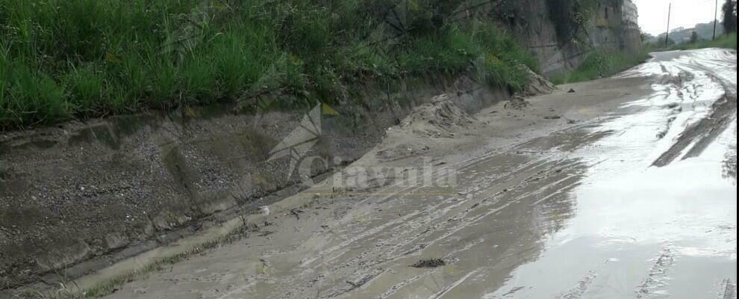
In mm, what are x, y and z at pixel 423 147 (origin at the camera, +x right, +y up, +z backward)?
(688, 24, -7820)

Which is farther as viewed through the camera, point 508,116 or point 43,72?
point 508,116

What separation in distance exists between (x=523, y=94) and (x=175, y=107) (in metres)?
9.20

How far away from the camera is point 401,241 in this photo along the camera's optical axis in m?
4.49

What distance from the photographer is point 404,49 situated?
32.7 ft

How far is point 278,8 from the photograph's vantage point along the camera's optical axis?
24.6 ft

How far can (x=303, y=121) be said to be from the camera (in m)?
6.65

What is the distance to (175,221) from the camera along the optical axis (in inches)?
189

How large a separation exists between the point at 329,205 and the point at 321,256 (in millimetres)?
1319

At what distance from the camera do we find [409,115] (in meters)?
8.81

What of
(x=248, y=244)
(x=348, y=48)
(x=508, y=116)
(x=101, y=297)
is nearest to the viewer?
(x=101, y=297)

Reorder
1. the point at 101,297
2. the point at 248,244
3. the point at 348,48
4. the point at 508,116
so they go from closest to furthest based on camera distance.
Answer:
the point at 101,297 < the point at 248,244 < the point at 348,48 < the point at 508,116

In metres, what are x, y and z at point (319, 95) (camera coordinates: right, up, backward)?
(-0.58, 0.63, -7.14)

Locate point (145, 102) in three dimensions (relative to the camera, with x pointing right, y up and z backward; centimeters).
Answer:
(-188, 39, -517)

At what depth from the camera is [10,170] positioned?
13.2ft

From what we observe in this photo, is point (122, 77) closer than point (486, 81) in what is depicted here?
Yes

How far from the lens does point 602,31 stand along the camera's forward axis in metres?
27.7

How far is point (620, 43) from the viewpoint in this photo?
31.3 meters

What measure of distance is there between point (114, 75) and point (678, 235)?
14.7 ft

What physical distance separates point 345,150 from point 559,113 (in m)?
5.13

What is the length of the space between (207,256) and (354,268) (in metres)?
1.14

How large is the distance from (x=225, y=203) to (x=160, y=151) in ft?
2.31

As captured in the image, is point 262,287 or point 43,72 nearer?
point 262,287
